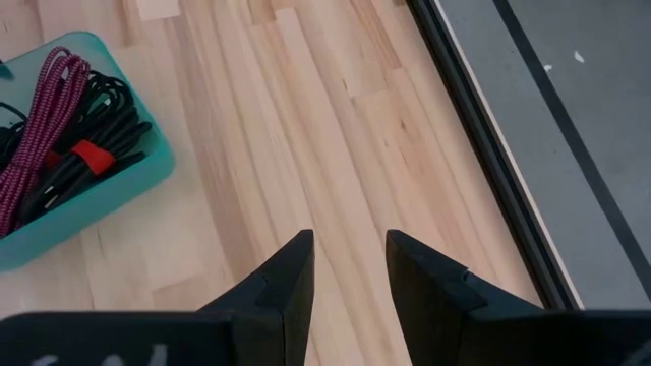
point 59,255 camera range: 28 cm
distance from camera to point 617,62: 147 cm
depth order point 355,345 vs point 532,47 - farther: point 532,47
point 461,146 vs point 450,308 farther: point 461,146
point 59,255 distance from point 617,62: 205 cm
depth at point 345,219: 32 cm
